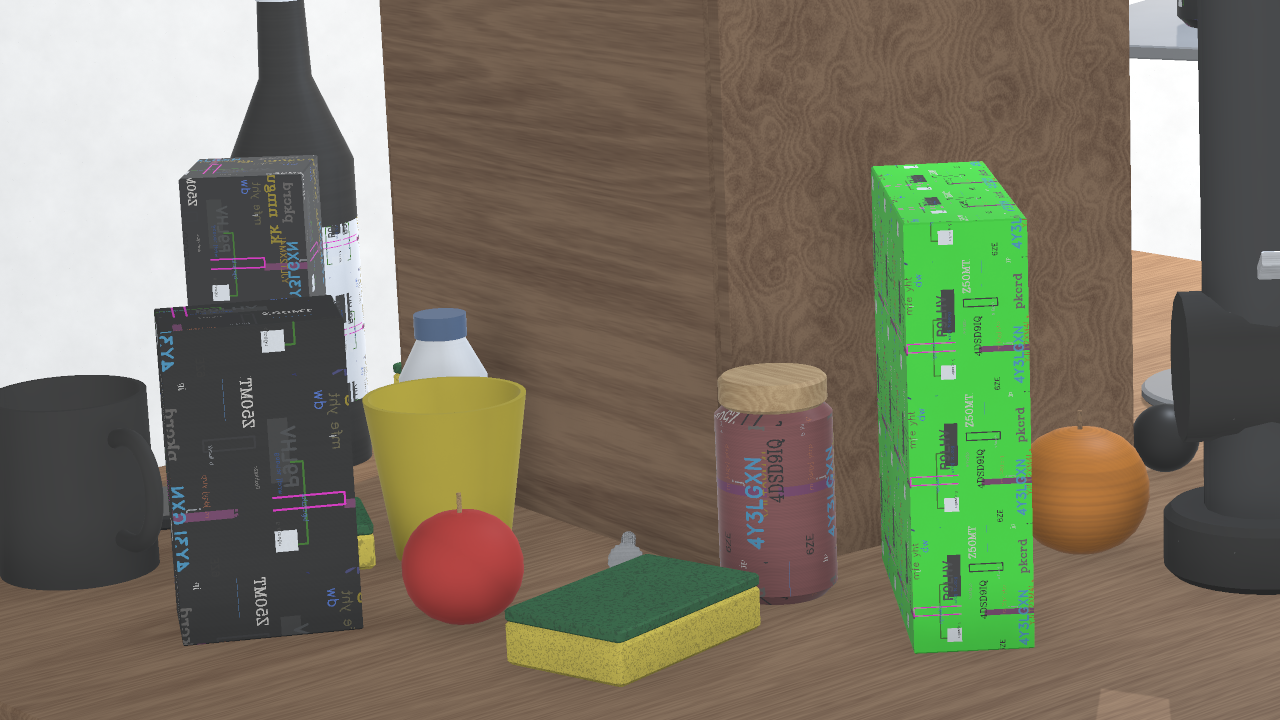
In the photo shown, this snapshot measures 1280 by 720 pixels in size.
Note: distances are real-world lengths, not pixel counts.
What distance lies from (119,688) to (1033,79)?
60.0 centimetres

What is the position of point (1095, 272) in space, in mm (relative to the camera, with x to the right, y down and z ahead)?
(257, -49, 1900)

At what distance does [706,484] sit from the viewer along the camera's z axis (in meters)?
1.791

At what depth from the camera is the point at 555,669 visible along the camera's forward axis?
1642 millimetres

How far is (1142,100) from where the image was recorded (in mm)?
4482

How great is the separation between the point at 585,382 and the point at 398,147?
21.8cm

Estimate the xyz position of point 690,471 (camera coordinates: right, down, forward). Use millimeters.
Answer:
(27, 60, 1801)

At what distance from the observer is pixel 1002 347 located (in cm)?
161.7

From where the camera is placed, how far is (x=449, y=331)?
1900 millimetres

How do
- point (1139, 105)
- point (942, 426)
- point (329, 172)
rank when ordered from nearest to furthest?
1. point (942, 426)
2. point (329, 172)
3. point (1139, 105)

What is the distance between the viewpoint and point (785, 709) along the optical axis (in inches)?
62.10

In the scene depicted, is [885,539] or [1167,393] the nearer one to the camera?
[885,539]

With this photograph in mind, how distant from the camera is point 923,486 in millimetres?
1631

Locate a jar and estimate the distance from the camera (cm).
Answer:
(777, 479), 171.9 cm

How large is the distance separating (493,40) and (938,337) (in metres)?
0.395

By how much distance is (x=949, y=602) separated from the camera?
5.396 ft

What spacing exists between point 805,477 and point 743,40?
0.226 m

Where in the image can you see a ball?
(1161, 440)

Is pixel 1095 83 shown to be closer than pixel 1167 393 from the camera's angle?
Yes
